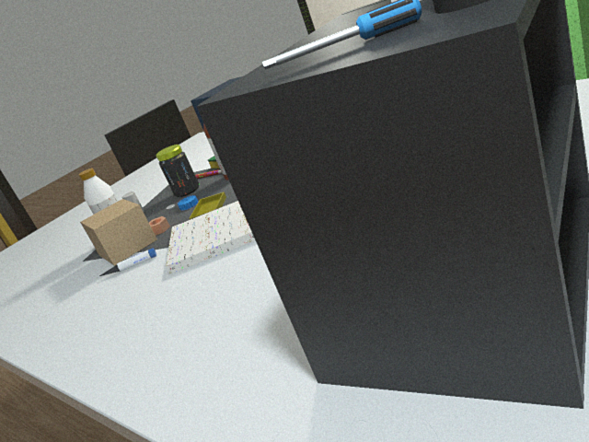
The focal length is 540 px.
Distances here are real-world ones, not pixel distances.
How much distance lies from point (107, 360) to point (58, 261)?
1.666 ft

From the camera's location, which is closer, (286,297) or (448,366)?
(448,366)

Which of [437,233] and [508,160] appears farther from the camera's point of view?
[437,233]

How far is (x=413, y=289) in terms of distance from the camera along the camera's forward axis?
0.42 meters

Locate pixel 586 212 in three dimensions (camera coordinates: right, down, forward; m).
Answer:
(0.328, -0.010, 0.606)

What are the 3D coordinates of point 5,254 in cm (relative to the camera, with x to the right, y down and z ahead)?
(-70.9, 8.3, 132.6)

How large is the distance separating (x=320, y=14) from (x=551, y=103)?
6.430 ft

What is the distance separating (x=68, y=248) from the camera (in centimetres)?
119.7

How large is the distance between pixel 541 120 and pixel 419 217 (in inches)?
8.81

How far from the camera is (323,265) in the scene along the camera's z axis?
0.45 metres

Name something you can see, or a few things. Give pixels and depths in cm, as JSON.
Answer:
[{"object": "tray", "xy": [208, 204], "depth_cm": 111.1}, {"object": "nut", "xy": [159, 225], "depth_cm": 106.0}, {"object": "screwdriver", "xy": [364, 27], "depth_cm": 40.2}, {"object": "marker", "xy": [132, 261], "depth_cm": 96.2}]

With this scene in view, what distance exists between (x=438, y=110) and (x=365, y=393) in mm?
282

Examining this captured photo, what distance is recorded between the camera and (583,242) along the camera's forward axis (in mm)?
561

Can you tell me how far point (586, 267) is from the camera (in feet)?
1.72

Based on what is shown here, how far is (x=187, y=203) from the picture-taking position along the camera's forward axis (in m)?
1.14

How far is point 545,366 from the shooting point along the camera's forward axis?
0.40 meters

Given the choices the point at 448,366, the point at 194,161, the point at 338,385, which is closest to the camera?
the point at 448,366

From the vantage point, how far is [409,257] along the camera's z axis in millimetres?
405
